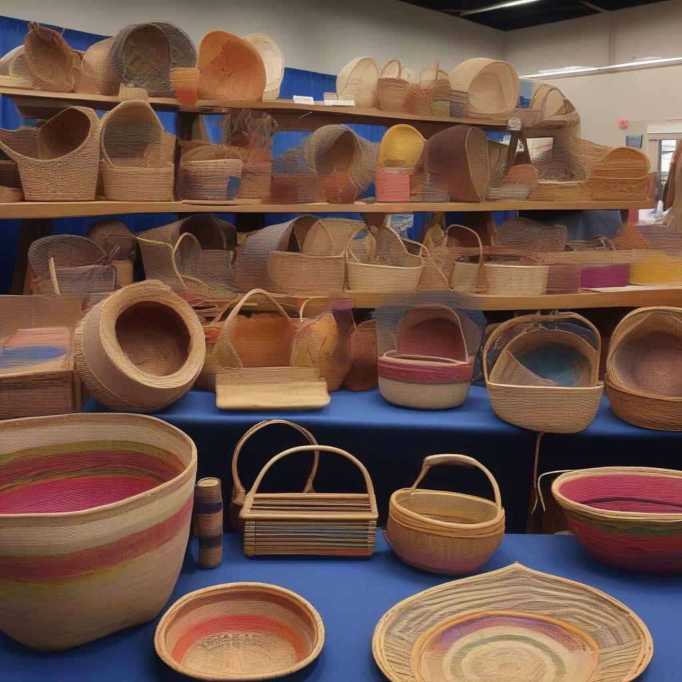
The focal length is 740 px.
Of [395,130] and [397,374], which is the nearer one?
[397,374]

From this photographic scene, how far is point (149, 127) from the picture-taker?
336 cm

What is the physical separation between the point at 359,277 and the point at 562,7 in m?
8.16

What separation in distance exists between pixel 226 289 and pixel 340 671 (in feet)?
6.67

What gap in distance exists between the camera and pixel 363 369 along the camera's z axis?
9.05ft

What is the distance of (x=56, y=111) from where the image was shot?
369cm

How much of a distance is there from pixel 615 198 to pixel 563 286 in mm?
952

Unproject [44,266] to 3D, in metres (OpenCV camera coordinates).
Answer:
(-1.33, -0.33, 3.29)

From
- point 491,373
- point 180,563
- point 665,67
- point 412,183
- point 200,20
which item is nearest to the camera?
point 180,563

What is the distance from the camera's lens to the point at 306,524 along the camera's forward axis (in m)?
1.96

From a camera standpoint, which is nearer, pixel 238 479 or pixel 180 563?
pixel 180 563

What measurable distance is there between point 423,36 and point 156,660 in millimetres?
9225

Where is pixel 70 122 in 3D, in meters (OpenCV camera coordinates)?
(-1.17, -0.95, 3.20)

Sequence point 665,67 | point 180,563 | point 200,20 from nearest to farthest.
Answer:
point 180,563
point 200,20
point 665,67

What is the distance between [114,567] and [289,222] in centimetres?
196

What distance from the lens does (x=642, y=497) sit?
2.11m

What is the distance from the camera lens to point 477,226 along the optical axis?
4082mm

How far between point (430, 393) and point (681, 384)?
87 cm

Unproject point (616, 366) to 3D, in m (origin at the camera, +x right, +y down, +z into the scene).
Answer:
(0.96, 0.09, 2.56)

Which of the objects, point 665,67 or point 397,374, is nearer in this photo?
point 397,374

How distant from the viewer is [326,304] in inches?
111

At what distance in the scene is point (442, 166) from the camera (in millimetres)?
3654

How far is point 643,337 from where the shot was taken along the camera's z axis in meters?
2.63
